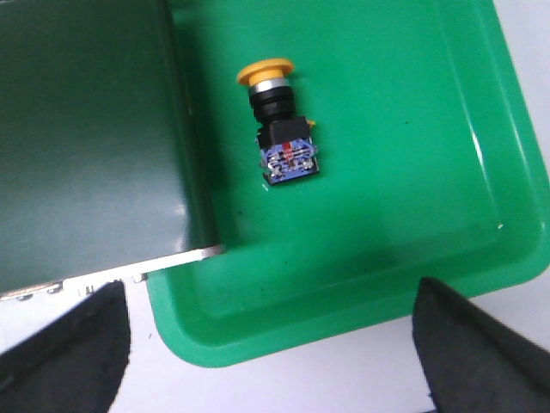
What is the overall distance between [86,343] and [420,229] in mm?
250

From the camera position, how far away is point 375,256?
0.289 metres

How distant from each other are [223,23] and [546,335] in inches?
12.20

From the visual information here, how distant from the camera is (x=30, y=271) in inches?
8.40

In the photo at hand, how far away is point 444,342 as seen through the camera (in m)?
0.093

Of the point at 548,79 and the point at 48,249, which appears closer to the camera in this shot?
the point at 48,249

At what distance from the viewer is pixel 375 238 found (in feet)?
0.953

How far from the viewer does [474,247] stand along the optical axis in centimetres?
29.2

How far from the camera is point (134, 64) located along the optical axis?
22.6 cm

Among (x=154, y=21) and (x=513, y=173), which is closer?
(x=154, y=21)

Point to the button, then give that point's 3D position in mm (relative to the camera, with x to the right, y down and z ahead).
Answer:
(279, 116), at (5, -51, 268)

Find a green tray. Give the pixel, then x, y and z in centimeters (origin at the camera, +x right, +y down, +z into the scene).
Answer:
(404,172), at (9.3, -1.7, 29.7)

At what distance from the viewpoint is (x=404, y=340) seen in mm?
282

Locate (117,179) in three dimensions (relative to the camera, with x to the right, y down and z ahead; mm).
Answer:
(-80, -9, 220)

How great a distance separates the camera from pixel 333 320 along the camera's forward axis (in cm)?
25.6

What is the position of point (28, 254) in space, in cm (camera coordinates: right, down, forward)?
(-12.2, 2.9, 21.4)

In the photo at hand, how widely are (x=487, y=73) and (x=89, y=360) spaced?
29.1 centimetres

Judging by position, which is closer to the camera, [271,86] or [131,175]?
[131,175]
